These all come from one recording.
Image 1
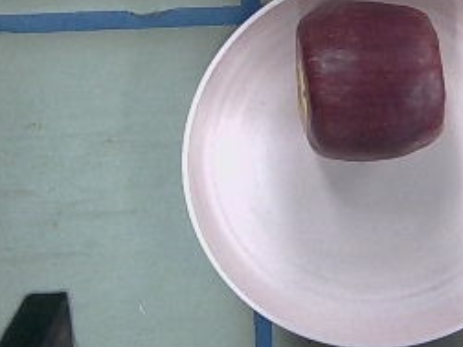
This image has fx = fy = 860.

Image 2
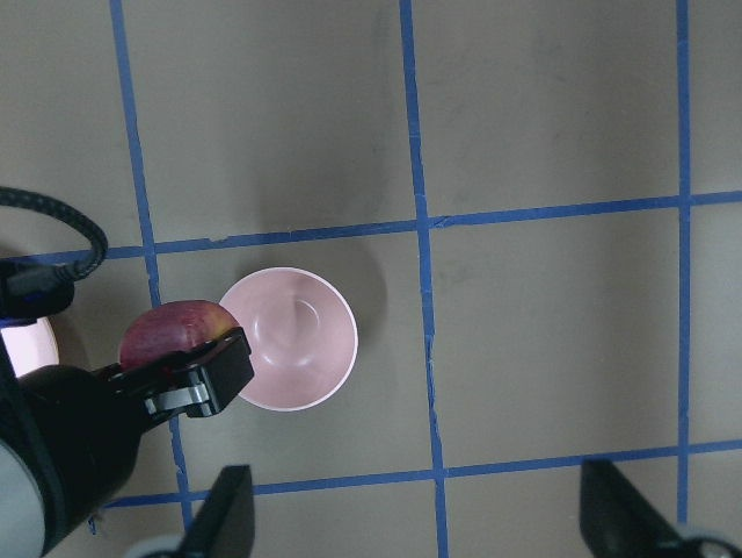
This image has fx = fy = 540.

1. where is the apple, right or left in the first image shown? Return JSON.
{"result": "right"}
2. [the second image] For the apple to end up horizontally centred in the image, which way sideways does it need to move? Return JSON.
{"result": "right"}
